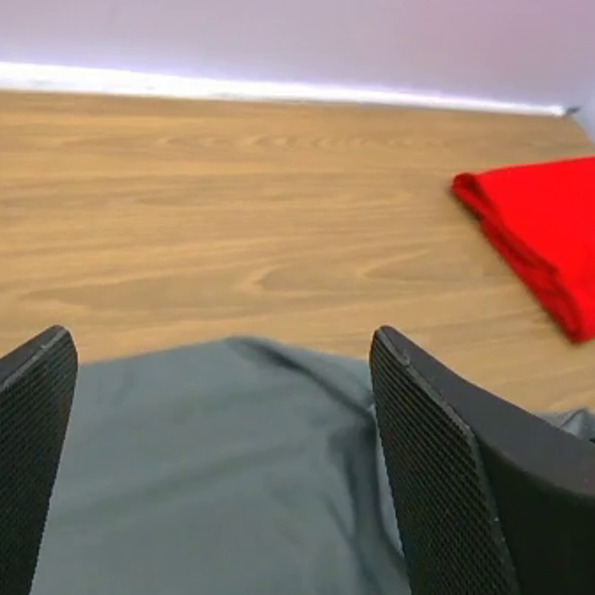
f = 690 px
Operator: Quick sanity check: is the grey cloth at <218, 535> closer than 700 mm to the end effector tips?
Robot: yes
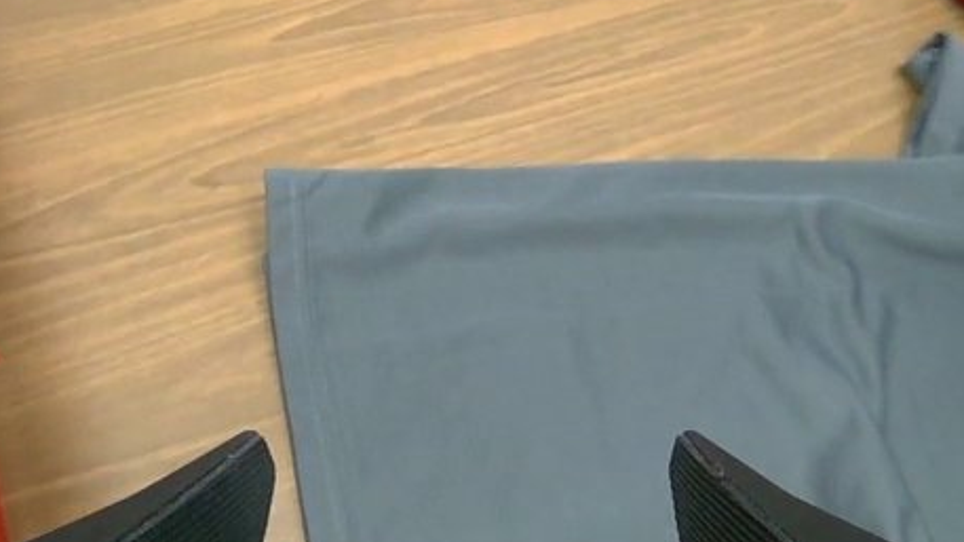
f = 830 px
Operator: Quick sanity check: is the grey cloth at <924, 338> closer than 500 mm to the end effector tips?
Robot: yes
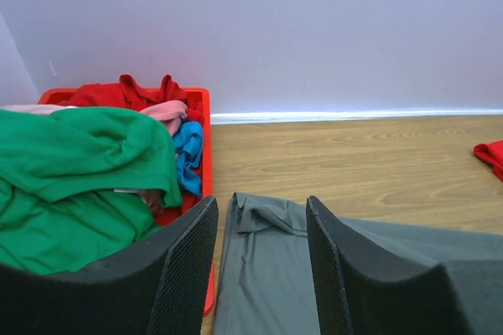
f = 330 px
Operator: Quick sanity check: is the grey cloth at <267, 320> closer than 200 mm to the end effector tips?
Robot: no
